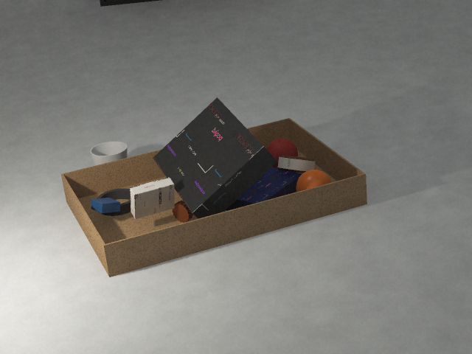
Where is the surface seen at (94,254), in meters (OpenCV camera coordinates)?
(-0.303, 0.167, 2.026)

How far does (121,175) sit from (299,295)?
678 mm

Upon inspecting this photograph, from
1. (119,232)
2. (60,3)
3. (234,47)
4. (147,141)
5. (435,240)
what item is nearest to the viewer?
(435,240)

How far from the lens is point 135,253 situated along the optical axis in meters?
1.94

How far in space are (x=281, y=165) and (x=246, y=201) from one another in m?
0.15

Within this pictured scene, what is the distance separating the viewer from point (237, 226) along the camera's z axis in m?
2.01

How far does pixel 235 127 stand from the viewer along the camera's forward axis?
82.47 inches

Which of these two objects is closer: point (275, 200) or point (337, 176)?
point (275, 200)

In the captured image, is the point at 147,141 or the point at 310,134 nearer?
the point at 310,134

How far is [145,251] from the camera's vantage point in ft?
6.38

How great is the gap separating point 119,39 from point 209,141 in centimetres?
147.0

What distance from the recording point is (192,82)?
9.753ft

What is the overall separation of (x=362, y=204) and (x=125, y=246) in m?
0.55

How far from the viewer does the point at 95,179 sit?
2278mm

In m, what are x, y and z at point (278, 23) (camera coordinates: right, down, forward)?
(0.156, -0.562, 3.463)

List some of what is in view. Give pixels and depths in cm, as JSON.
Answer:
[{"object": "block", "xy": [105, 205], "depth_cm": 210.5}]

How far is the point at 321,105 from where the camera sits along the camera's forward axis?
8.823ft

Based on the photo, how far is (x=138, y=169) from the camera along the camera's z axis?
2311mm
